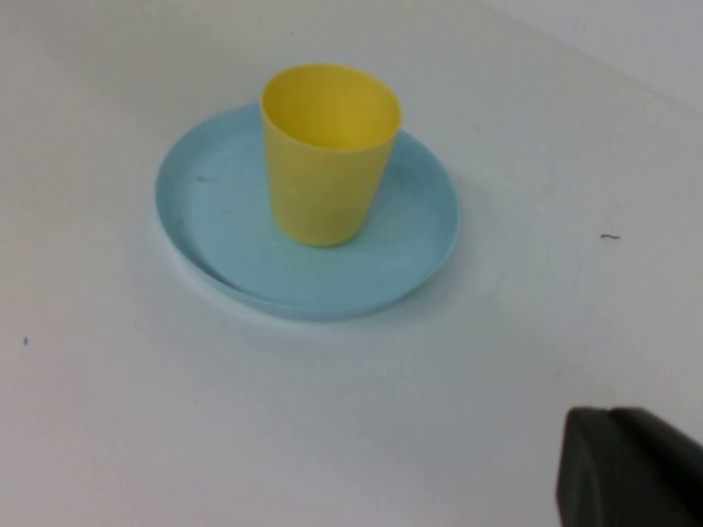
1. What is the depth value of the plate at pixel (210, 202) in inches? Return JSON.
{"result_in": 15.4}
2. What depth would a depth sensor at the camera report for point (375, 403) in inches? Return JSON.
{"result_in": 12.7}
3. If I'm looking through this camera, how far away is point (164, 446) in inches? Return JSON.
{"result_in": 11.7}
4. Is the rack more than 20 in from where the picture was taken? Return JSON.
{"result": null}
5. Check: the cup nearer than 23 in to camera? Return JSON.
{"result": true}
